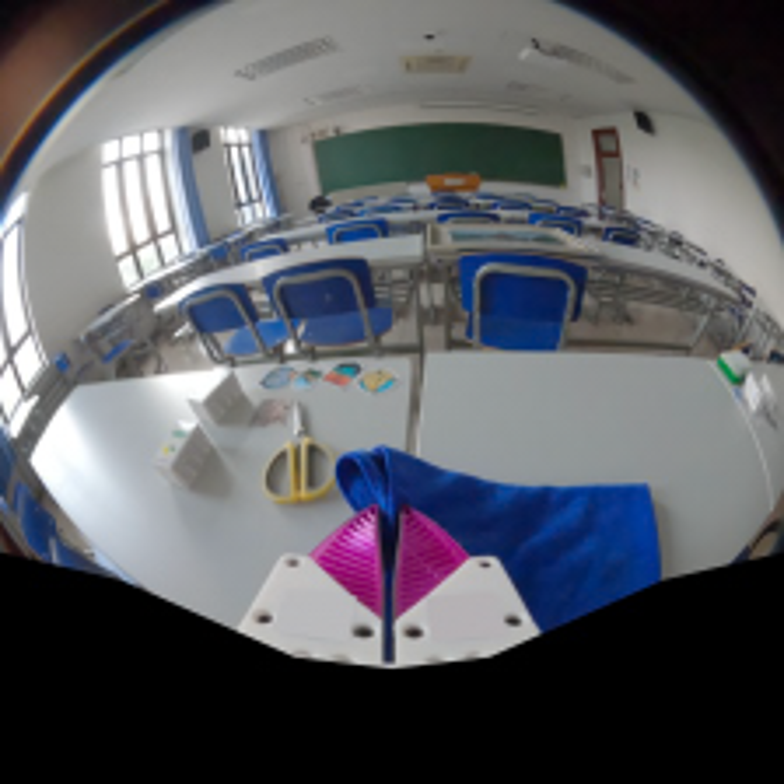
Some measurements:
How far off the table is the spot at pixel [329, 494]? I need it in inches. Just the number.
0.0

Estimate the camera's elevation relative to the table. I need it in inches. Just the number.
9.8

